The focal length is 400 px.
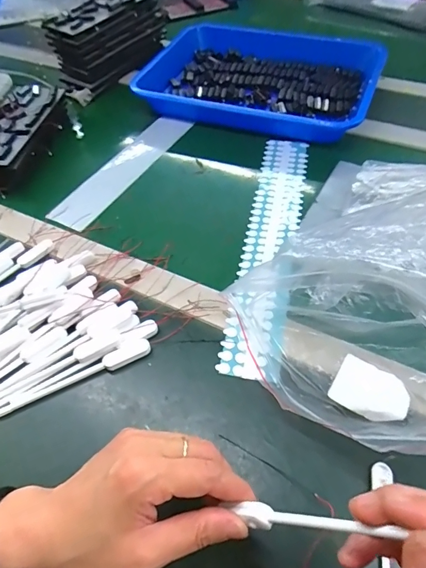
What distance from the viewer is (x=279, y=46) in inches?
27.83

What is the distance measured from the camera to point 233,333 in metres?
0.40

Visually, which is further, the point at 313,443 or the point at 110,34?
the point at 110,34

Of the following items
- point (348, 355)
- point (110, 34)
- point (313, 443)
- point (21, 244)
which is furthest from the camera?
point (110, 34)

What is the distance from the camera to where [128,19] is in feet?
2.25

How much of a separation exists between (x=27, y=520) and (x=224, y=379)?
0.18 metres

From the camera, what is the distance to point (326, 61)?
695 mm

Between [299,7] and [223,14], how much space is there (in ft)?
0.57

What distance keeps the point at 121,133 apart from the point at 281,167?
268 millimetres

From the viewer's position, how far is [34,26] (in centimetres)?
93.9

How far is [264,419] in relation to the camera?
33.9cm

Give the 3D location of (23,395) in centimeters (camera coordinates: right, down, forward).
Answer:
(-17.1, 10.0, 36.1)

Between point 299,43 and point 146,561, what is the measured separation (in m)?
0.77

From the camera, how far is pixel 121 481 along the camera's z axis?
0.729 feet

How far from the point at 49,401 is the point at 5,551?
14.4cm

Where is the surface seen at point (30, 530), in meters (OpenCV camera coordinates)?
(-0.106, 0.143, 0.231)

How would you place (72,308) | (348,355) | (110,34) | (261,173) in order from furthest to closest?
1. (110,34)
2. (261,173)
3. (72,308)
4. (348,355)

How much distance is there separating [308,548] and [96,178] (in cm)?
49.5

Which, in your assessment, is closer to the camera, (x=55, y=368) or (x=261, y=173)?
(x=55, y=368)

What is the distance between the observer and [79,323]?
397 mm

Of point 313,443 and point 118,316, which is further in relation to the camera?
point 118,316

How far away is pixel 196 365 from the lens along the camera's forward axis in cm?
37.8

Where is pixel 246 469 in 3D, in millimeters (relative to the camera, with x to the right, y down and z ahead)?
(27, 147, 317)
